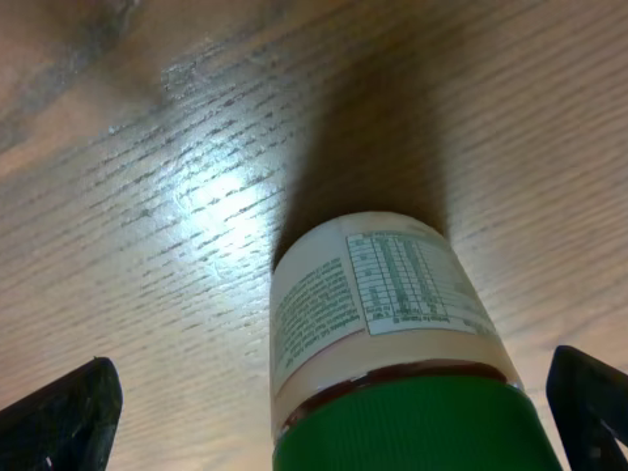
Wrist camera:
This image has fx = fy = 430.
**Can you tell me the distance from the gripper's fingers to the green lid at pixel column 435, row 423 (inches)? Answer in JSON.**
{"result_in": 1.0}

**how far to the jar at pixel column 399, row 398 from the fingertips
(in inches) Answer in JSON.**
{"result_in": 0.7}

